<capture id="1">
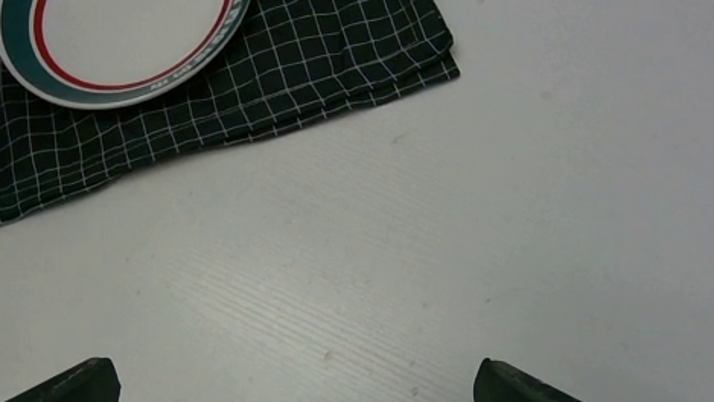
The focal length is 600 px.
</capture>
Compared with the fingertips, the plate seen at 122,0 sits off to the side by 5.1in to the left.
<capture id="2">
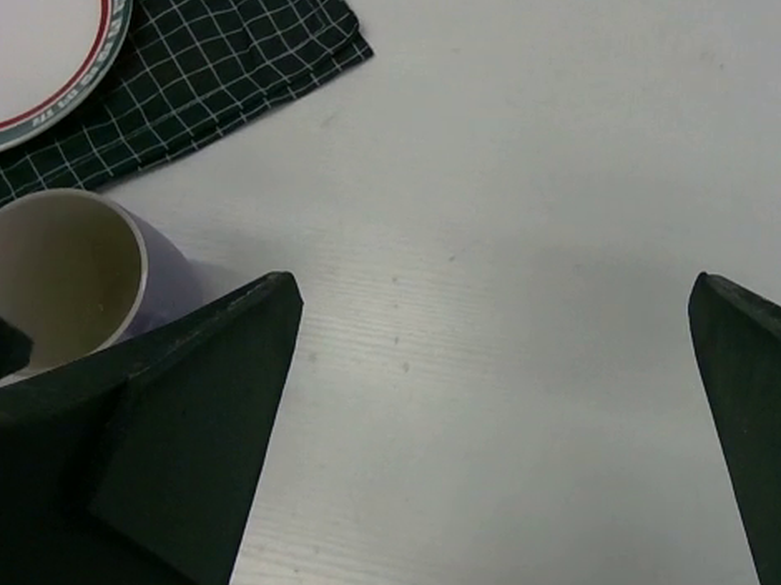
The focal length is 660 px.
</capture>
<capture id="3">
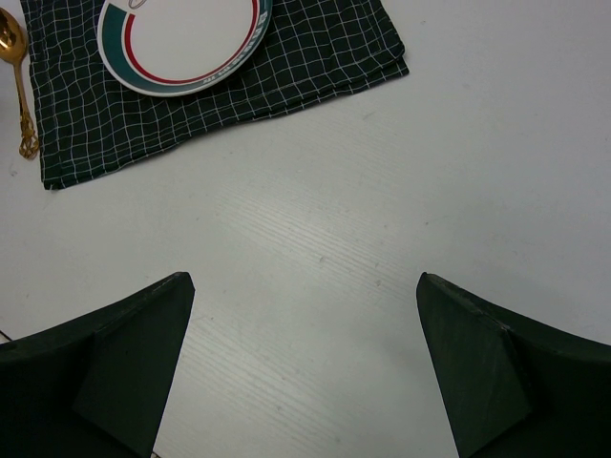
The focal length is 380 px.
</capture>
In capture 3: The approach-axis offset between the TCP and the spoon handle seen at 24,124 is 11.2in.
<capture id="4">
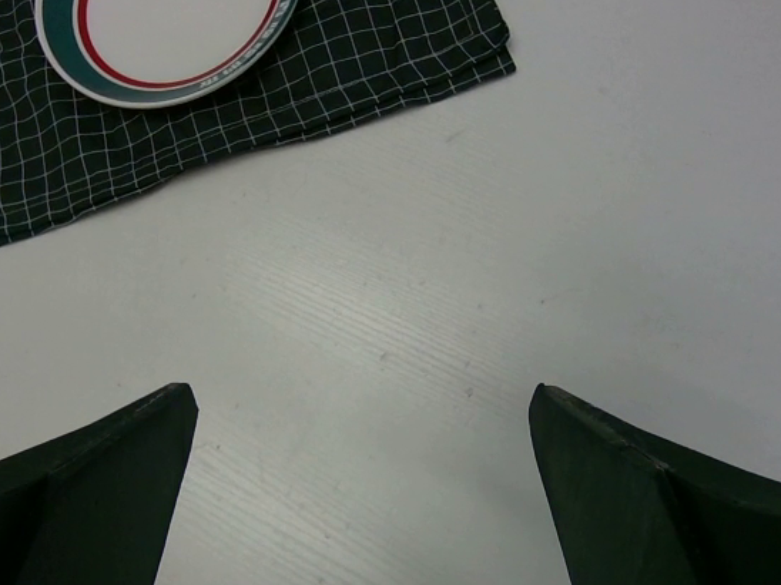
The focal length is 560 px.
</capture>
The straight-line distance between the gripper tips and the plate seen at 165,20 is 14.6in.
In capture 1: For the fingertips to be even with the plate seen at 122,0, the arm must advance 14.7in.
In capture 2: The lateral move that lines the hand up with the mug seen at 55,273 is 8.5in to the left.
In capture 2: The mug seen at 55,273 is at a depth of 12.6in.
